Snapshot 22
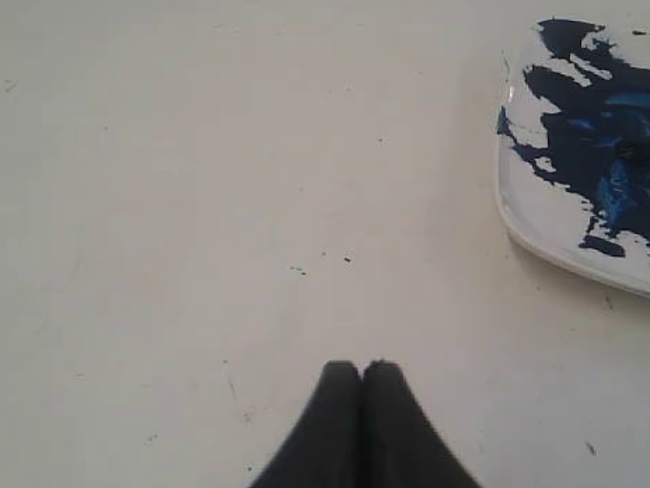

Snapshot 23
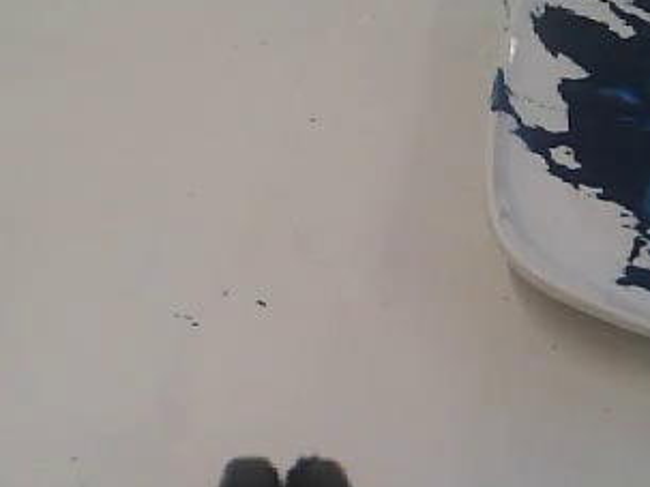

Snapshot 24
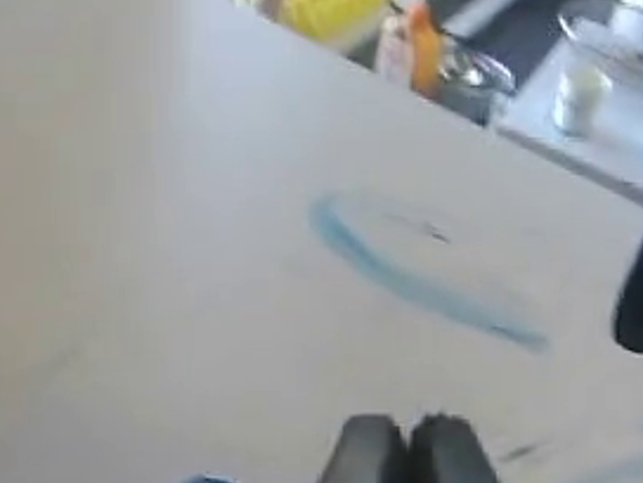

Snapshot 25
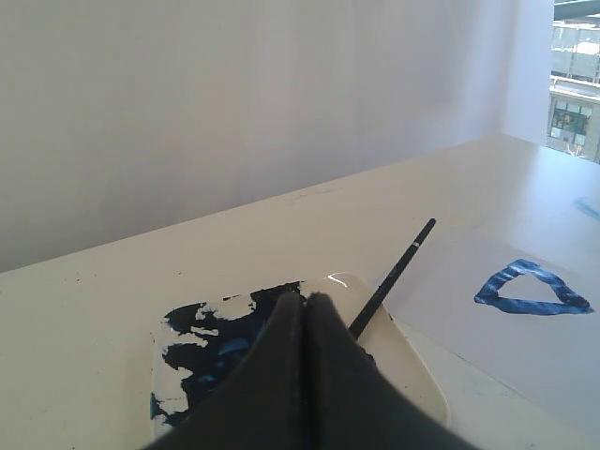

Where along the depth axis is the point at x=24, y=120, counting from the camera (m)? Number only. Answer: 0.596
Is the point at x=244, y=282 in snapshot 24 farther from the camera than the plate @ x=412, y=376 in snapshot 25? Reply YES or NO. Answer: YES
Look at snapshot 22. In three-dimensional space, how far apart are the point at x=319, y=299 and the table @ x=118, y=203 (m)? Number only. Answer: 0.122
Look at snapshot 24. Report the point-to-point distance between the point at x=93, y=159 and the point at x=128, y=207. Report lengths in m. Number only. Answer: 0.052
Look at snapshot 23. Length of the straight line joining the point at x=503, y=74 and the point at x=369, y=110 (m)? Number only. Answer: 0.050
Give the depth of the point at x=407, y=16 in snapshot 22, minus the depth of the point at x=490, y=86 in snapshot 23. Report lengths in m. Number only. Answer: 0.087
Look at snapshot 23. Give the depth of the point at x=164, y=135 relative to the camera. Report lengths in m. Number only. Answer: 0.383
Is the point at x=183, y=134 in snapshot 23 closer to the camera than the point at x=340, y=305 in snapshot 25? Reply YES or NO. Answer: YES
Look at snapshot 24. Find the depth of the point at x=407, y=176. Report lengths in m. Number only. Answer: 0.735
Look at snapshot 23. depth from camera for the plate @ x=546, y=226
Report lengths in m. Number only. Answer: 0.341
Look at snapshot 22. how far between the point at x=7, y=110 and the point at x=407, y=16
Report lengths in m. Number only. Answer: 0.277
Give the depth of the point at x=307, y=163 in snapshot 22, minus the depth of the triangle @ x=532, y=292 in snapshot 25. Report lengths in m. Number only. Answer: -0.135
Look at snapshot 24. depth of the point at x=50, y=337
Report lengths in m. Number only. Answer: 0.580
